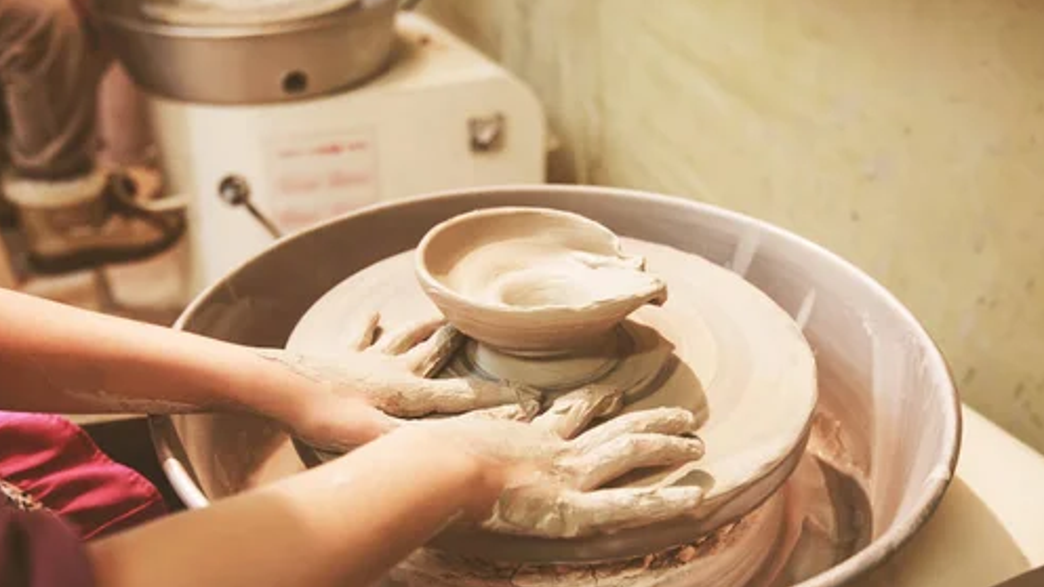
Query: Along its longest axis, how long is the wet clay bowl?
Result: ~13.5 centimetres
Query: Give the depth of the wet clay bowl relative to the camera.
Result: ~76.0 centimetres
